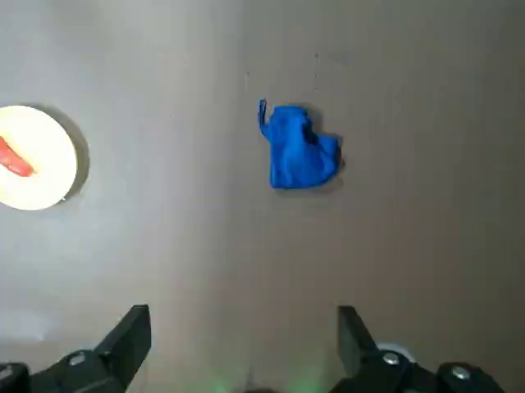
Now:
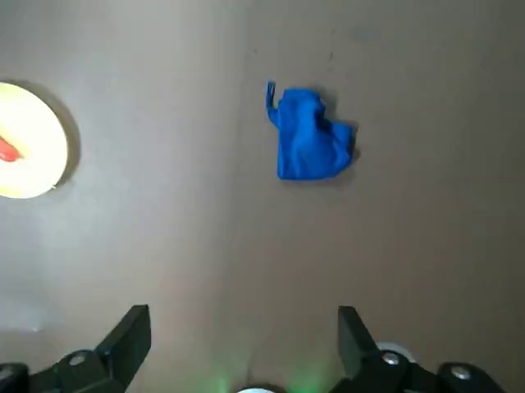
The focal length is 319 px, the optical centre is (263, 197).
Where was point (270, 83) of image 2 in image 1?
[262, 101]
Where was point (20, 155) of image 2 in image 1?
[33, 171]
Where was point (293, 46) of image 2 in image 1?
[281, 68]
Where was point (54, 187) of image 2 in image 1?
[64, 198]
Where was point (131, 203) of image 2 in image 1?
[135, 213]
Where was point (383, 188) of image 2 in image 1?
[369, 195]
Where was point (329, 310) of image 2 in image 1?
[323, 313]
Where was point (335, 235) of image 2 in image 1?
[326, 240]
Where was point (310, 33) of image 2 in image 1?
[296, 57]
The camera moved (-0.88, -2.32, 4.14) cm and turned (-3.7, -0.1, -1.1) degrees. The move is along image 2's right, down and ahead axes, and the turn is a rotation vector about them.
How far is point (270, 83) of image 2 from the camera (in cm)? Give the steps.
Match in image 1: (262, 101)
Lens distortion: small
Corrected for the turn = (262, 101) rotated by (3.7, 0.1, 1.1) degrees = (265, 78)
Parallax in x = 265 - 270 = -5 px, too small to triangulate
Depth: about 50.7 cm
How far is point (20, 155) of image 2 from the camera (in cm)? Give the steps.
Match in image 1: (33, 171)
Lens distortion: small
Corrected for the turn = (33, 171) rotated by (3.7, 0.1, 1.1) degrees = (33, 146)
Parallax in x = 33 - 20 = 13 px
Pixels from centre = 33 - 263 = -230 px
Depth = (focal length * move right - pixels from centre * move ahead) / parallax = (319 * (-0.88) - (-230) * 4.14) / 13 = (-280.72 - (-952.2)) / 13 = 671.48 / 13 = 51.7 cm
